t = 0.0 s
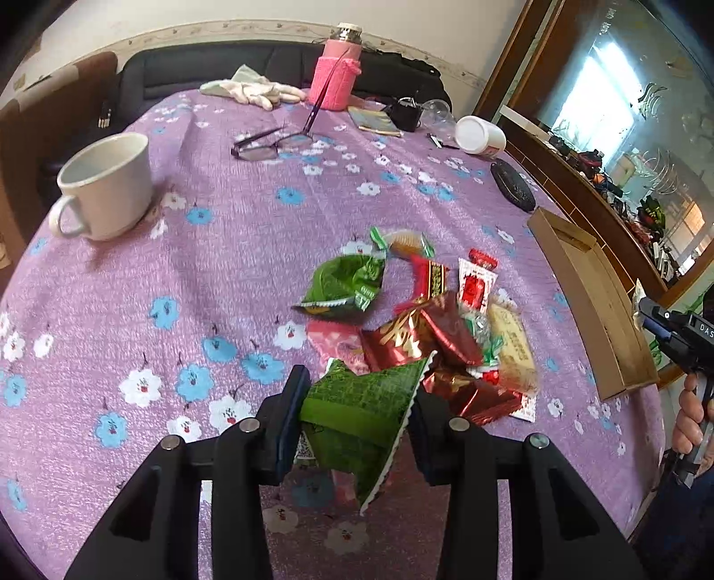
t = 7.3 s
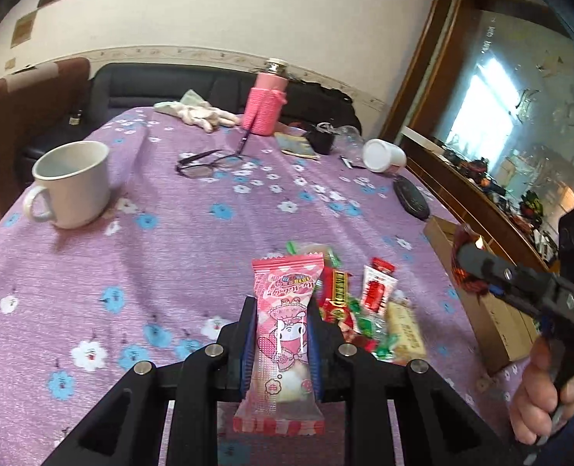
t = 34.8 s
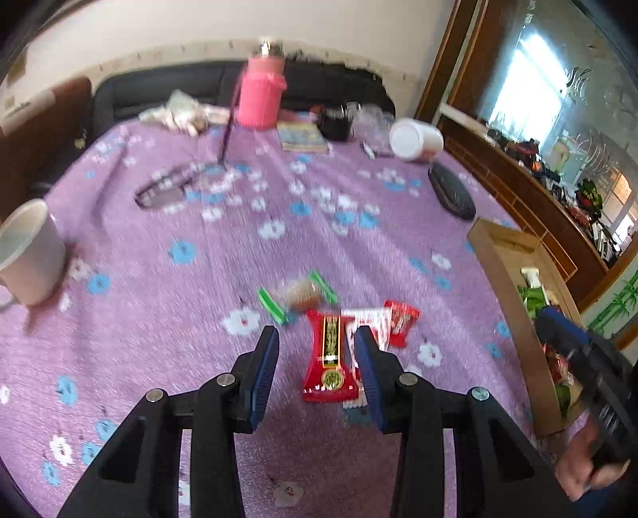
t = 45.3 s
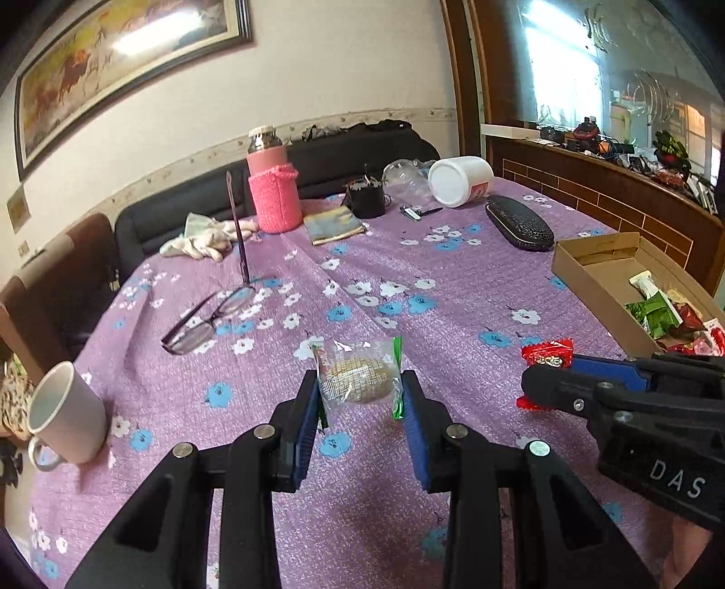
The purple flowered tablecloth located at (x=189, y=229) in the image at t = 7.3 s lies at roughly 22.1 cm from the camera.
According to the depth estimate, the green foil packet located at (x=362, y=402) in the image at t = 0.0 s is 9.0 cm from the camera.
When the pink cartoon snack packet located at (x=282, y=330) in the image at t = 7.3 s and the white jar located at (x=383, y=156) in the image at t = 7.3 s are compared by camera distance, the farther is the white jar.
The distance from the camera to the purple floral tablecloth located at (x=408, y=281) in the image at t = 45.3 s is 27.8 cm.
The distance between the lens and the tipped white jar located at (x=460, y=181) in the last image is 40.2 cm.
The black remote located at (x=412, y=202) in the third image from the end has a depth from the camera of 43.1 cm.
